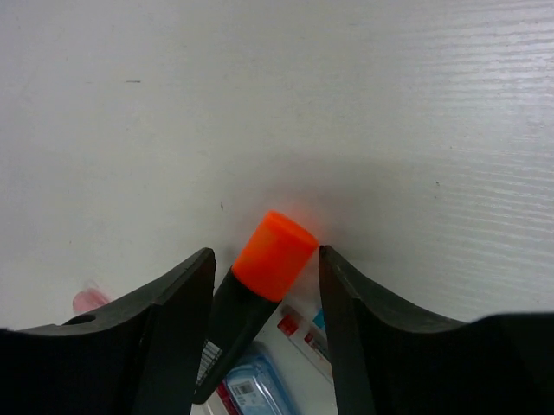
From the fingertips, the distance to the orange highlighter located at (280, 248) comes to 10 millimeters.
